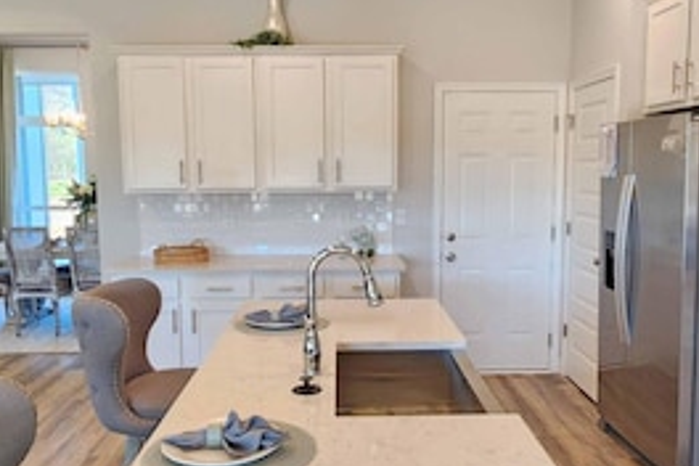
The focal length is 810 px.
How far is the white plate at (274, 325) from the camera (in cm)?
285.7
